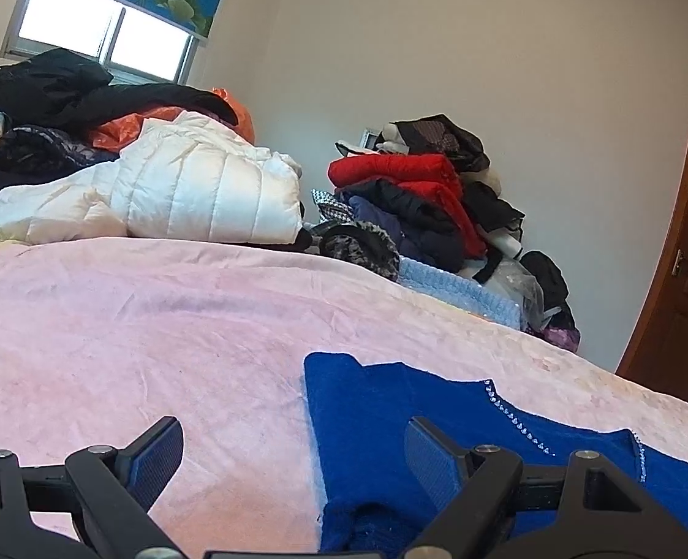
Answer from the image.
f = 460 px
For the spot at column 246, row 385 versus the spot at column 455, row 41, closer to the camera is the spot at column 246, row 385.
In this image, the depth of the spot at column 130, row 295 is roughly 1 foot.
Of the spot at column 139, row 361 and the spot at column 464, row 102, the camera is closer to the spot at column 139, row 361.
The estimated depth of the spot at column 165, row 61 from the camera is 7 feet.
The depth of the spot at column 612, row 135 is 7 feet.
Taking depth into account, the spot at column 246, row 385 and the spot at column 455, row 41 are 8 feet apart.
